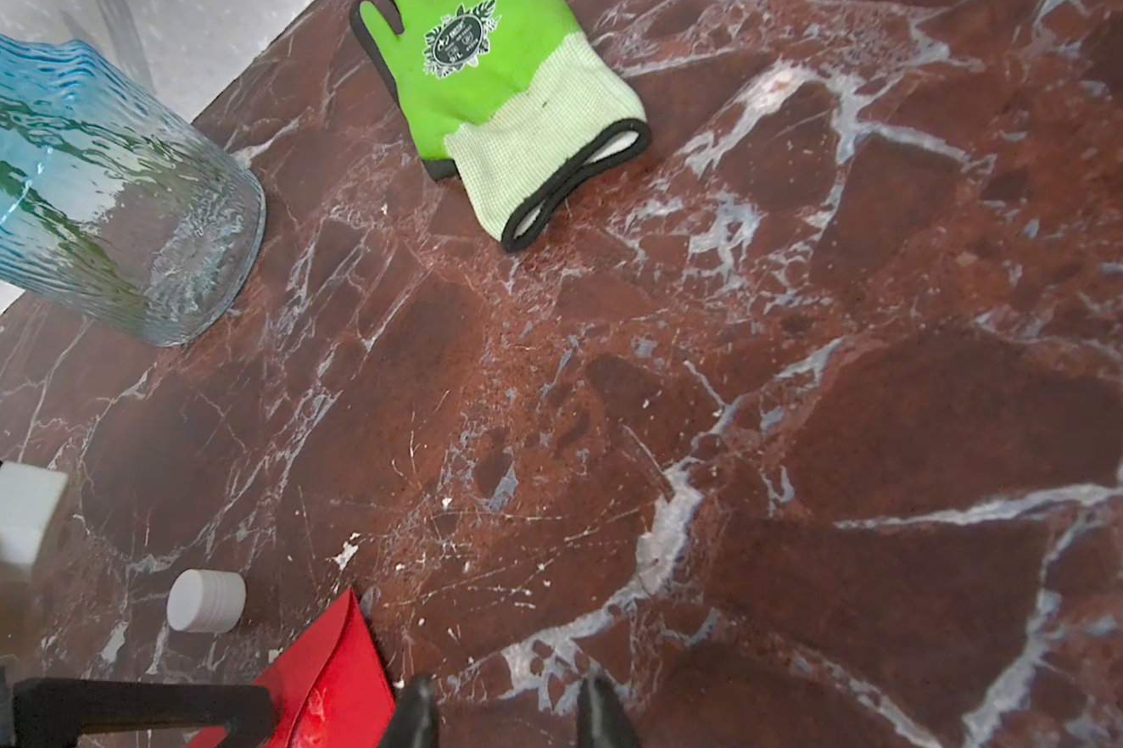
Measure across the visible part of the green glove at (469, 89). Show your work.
Physical span: about 9.1 cm
Endpoints: (411, 133), (572, 14)
Span in the image = sqrt((572 - 411)^2 + (133 - 14)^2) = 200 px
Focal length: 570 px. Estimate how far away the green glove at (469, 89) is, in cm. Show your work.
Depth = focal length * physical span / span in the image = 570 * 9.1 / 200 = 25.9 cm
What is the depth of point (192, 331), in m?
0.351
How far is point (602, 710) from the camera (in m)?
0.082
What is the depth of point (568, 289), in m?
0.230
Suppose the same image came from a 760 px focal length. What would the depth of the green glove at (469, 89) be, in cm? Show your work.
Depth = focal length * physical span / span in the image = 760 * 9.1 / 200 = 34.6 cm
